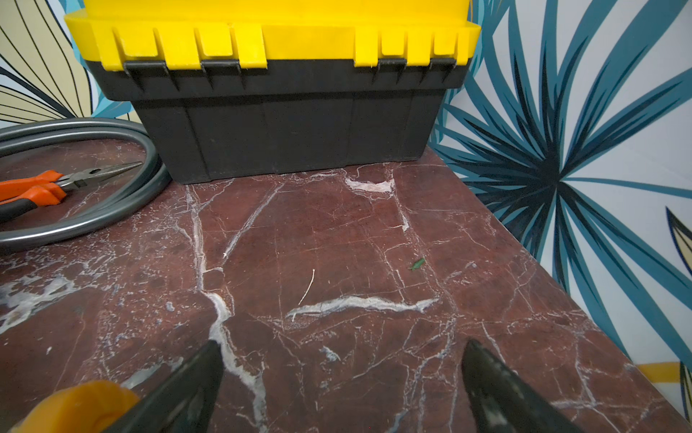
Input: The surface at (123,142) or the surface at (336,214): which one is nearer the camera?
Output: The surface at (336,214).
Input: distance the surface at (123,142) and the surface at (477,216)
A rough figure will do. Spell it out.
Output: Nineteen inches.
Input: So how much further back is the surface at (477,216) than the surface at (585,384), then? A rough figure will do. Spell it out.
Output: Four inches.
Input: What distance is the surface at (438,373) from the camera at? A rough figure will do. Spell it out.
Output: Seven inches.
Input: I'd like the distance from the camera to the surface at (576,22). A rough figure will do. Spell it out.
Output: Nine inches.
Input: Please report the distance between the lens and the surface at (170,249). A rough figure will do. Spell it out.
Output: Nine inches.
